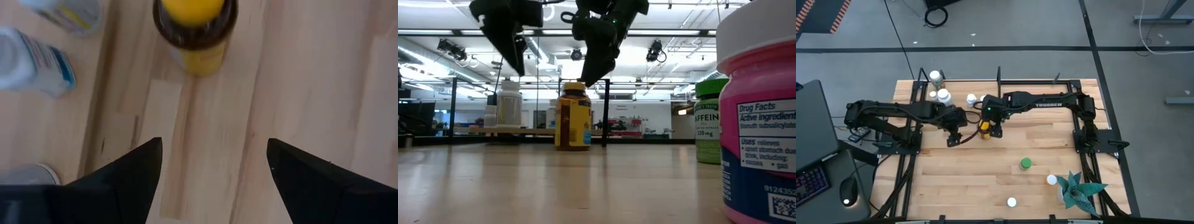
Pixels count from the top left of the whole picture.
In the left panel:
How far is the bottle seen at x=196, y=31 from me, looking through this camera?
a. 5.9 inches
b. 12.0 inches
a
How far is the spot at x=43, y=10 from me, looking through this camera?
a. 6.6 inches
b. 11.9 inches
a
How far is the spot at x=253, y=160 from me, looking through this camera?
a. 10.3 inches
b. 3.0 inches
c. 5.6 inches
a
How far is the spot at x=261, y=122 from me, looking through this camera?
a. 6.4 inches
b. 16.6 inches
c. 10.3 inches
c
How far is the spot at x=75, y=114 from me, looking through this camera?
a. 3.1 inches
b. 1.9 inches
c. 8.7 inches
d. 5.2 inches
c
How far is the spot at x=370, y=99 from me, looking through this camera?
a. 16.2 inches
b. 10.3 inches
b
